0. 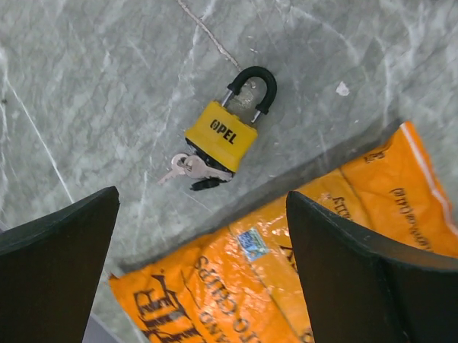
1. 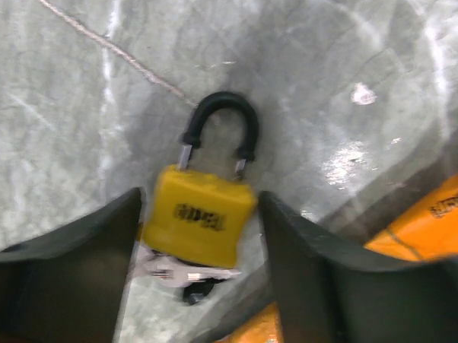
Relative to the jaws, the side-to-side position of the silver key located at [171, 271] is 14 mm to the left.
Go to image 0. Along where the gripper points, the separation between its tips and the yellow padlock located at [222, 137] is 74 mm.
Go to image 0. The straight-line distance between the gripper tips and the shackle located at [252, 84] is 122 mm.
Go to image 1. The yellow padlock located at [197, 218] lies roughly 22 mm from the fingertips.
